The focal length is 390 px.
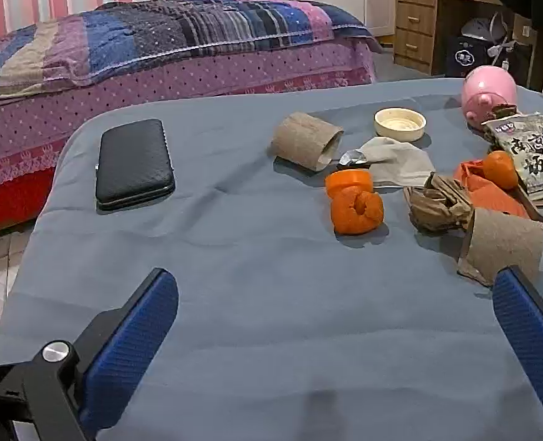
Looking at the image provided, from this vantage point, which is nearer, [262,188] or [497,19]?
[262,188]

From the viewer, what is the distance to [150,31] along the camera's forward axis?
107.5cm

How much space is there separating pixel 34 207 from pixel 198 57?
71.6 cm

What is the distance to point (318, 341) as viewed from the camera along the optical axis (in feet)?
0.734

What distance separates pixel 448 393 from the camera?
0.597ft

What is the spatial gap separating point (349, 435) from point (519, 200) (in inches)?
10.30

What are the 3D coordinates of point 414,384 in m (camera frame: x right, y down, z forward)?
(0.075, 0.094, 0.191)

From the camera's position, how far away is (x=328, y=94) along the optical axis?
20.64 inches

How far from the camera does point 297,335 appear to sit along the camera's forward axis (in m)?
0.229

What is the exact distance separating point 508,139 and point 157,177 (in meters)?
0.356

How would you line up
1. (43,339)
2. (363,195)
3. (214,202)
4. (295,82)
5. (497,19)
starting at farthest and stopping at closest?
(497,19)
(295,82)
(214,202)
(363,195)
(43,339)

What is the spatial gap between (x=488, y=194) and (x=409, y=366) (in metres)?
0.193

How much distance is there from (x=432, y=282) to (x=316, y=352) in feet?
0.314

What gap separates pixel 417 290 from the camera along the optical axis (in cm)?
24.5

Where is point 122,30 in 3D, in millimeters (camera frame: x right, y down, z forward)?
(-515, -594, 1091)

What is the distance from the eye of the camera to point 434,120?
456 mm

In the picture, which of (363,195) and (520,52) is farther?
(520,52)

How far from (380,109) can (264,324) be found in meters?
0.326

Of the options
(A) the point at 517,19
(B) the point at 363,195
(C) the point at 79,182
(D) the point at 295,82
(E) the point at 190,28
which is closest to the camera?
(B) the point at 363,195

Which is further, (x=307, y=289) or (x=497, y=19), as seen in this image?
(x=497, y=19)

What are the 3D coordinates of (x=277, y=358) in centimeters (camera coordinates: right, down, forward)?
(0.1, 8.1, 21.7)

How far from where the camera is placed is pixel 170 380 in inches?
8.14

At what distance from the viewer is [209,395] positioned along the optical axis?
0.654ft
